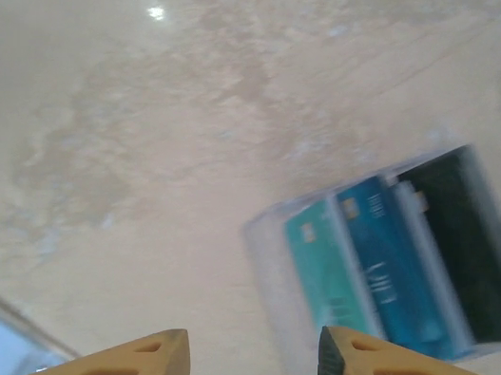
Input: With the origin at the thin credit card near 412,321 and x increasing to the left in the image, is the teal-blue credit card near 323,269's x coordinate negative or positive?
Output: positive
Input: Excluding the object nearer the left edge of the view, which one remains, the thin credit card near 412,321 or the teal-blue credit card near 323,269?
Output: the thin credit card
